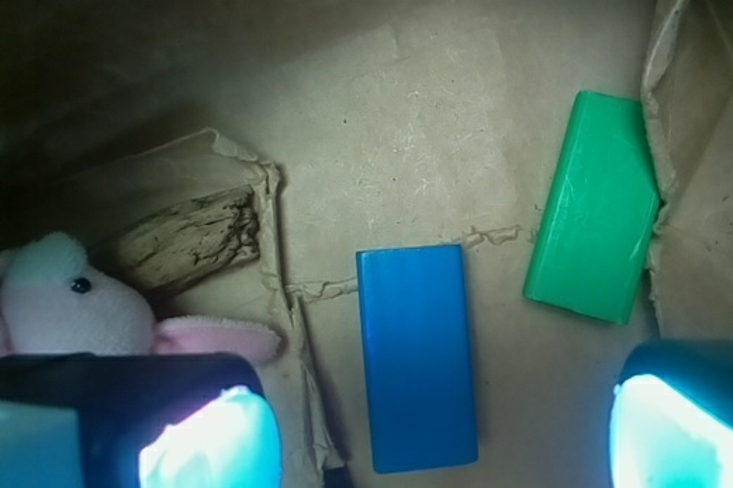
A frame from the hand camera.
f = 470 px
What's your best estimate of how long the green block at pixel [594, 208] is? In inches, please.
The estimated length of the green block at pixel [594, 208] is 2.4 inches.
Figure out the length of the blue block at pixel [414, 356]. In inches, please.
Taking its longest dimension, the blue block at pixel [414, 356] measures about 2.4 inches.
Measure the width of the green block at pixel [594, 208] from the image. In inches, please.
The green block at pixel [594, 208] has a width of 1.1 inches.
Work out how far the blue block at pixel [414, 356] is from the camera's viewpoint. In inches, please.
In this image, the depth of the blue block at pixel [414, 356] is roughly 5.0 inches.
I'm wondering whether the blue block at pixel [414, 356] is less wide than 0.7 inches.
No.
